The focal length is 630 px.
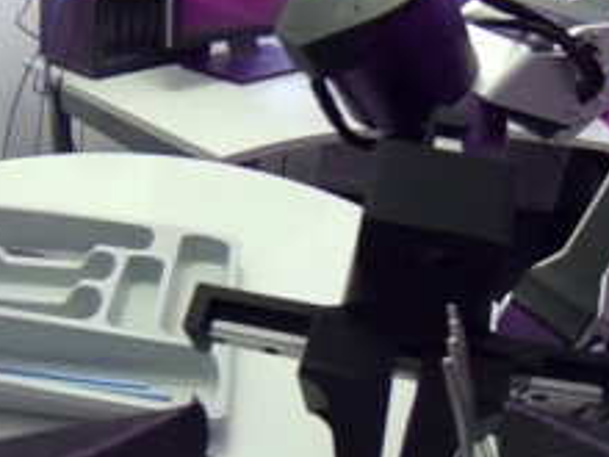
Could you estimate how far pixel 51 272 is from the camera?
64.1 cm

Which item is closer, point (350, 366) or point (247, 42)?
point (350, 366)

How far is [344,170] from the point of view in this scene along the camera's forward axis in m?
2.274

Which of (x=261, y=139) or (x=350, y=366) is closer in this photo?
(x=350, y=366)

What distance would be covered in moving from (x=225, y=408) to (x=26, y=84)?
136.9 cm

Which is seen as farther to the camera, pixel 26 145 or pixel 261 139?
pixel 26 145

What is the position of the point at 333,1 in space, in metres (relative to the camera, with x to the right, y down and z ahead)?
(0.009, -0.076, 0.201)

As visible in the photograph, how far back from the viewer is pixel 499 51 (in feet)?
0.775

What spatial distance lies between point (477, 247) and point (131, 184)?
0.781 meters

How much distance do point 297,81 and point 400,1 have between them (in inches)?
51.28

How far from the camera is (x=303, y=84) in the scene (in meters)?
1.443

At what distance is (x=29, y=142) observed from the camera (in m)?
1.595

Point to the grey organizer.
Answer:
(45, 303)

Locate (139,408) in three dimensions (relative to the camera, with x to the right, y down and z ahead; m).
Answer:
(-0.129, 0.138, 0.462)

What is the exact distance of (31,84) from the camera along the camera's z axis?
153.8cm

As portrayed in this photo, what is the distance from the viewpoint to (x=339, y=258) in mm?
766

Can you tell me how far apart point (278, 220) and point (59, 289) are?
314 mm

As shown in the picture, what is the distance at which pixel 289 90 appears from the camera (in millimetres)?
1392
